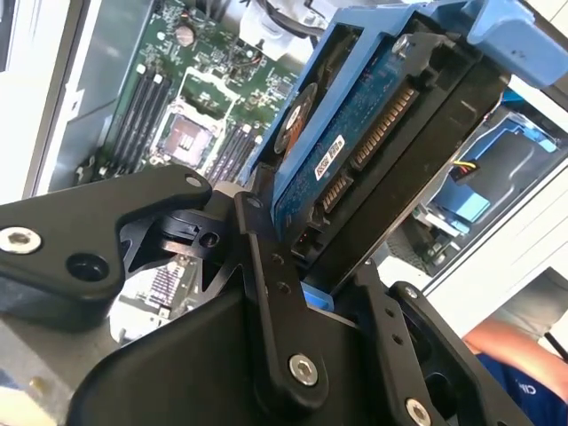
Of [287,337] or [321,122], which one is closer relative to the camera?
[287,337]

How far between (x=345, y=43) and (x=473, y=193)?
258 mm

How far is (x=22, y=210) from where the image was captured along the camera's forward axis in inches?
2.76

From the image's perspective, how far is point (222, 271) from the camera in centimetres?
10.3

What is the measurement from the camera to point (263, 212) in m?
0.116

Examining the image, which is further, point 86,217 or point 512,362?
point 512,362

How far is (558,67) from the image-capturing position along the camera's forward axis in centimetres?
7.6

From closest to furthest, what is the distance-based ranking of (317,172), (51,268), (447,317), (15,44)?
(51,268)
(317,172)
(15,44)
(447,317)

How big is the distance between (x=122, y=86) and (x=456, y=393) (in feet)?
1.491

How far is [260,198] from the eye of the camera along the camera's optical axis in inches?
5.02

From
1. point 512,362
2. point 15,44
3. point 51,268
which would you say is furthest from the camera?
point 512,362

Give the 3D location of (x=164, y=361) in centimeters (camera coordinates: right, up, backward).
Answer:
(-2.1, -2.7, -6.2)

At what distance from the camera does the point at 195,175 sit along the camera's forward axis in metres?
0.110

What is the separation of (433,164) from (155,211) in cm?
7.4

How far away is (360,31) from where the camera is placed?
13.3cm

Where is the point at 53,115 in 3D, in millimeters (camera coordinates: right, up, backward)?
(-195, 81, -297)

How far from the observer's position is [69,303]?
0.061 meters

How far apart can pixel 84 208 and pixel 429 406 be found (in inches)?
3.36

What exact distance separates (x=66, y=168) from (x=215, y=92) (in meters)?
0.191

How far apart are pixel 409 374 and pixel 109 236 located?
72 mm

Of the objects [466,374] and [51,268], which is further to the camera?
[466,374]

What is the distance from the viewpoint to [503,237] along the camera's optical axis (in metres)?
0.563

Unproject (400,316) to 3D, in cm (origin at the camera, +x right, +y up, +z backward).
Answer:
(3.3, -2.9, -9.8)
